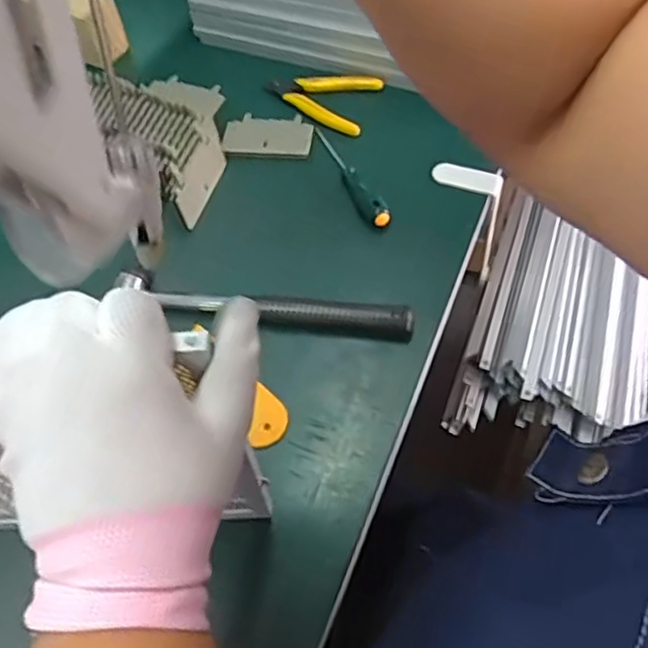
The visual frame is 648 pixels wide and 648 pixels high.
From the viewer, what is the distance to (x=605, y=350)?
1.880 feet

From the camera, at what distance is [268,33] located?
659 millimetres

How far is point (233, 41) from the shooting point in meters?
0.687

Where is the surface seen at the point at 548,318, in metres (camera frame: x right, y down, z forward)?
(0.205, -0.006, 0.592)

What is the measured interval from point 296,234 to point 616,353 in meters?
0.302

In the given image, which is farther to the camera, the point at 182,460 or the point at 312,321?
the point at 312,321

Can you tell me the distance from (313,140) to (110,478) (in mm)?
434

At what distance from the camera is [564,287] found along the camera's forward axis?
1.890 feet

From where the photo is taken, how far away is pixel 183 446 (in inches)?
10.13

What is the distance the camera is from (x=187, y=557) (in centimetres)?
25.6

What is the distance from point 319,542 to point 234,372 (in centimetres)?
20.2

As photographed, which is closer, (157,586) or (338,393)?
(157,586)

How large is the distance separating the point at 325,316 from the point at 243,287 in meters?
0.115

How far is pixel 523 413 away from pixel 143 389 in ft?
1.572

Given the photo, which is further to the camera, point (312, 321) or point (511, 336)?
point (511, 336)

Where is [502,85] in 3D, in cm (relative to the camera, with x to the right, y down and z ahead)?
(7.2, -9.6, 24.9)

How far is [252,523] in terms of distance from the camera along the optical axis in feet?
1.452

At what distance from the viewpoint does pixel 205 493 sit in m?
0.260

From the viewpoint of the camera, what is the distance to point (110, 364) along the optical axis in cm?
25.5

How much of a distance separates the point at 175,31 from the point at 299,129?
21.1cm

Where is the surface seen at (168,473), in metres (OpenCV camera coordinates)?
(-0.058, 0.054, 0.253)

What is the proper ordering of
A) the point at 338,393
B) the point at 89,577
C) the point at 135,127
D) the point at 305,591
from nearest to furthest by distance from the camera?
the point at 89,577, the point at 305,591, the point at 338,393, the point at 135,127

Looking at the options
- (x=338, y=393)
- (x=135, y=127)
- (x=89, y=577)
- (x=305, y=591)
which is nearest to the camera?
(x=89, y=577)
